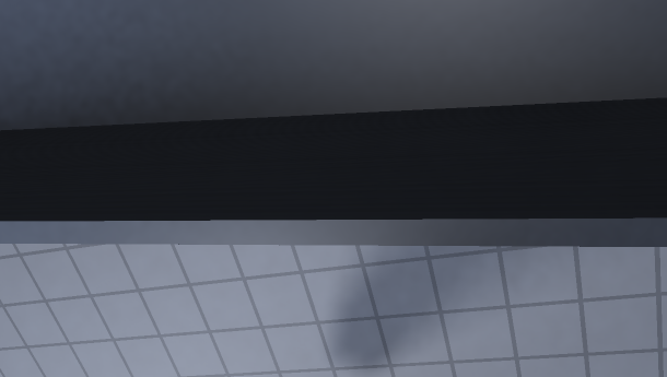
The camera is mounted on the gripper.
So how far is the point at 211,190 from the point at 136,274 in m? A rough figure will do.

0.06 meters.

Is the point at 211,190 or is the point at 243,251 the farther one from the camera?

The point at 243,251.

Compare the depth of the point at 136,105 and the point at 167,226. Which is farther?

The point at 136,105.

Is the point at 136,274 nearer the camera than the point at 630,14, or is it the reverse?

The point at 630,14.

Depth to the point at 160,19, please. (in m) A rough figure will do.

0.09 meters.

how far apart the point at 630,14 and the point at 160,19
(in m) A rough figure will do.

0.07 meters.

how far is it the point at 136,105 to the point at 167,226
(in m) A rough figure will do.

0.04 meters.

